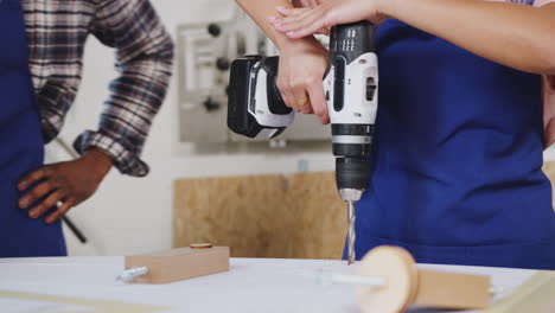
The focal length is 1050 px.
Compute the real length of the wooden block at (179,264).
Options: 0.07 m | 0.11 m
0.11 m

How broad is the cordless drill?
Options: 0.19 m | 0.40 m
0.19 m

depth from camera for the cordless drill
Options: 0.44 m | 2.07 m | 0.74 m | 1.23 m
1.23 m

